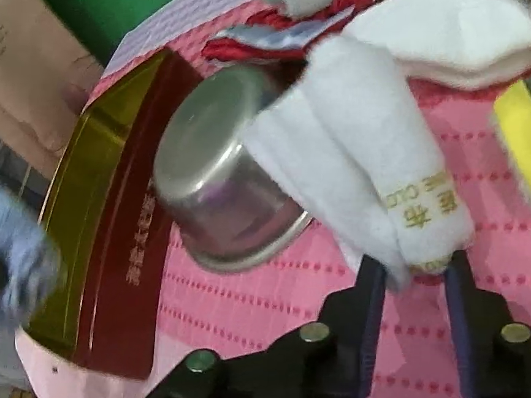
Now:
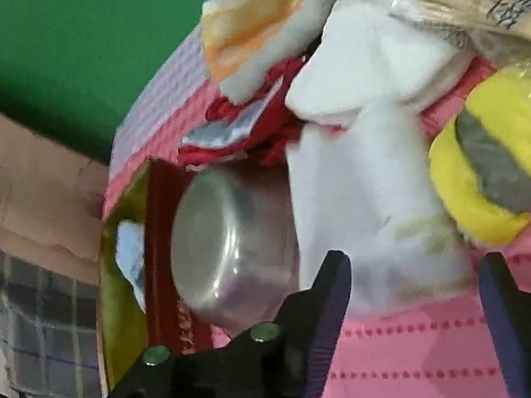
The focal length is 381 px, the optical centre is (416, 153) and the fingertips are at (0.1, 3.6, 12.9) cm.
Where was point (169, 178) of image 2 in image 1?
[181, 75]
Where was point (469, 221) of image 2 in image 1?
out of view
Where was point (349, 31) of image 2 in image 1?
out of view
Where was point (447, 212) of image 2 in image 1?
[511, 166]
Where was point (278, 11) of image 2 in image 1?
out of view
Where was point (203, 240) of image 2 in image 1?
[204, 136]
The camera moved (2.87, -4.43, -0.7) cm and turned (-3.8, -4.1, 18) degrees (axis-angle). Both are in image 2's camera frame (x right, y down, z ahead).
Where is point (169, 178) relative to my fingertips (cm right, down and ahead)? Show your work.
Match in image 1: (181, 75)
Lens distortion: too large to triangulate
Depth by eye ≈ 27.5 cm
Right of the camera ≈ -21.1 cm
Down from the camera ≈ 2.2 cm
From the fingertips = (right, down, depth) - fingertips = (-21.1, 2.2, 27.5) - (0.1, 3.6, 12.9) = (-21.2, -1.4, 14.6) cm
Would the fingertips close on that exact spot? no
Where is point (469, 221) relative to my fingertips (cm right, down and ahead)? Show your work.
Match in image 1: out of view, so can't triangulate
Depth by eye ≈ 13.9 cm
Right of the camera = (x - centre x) * depth / focal length = (469 - 416) * 13.9 / 381 = 1.9 cm
Down from the camera = (y - centre y) * depth / focal length = (221 - 153) * 13.9 / 381 = 2.5 cm
From the fingertips = (right, down, depth) - fingertips = (1.9, 2.5, 13.9) - (0.1, 3.6, 12.9) = (1.8, -1.1, 1.0) cm
Would the fingertips close on that exact spot? maybe
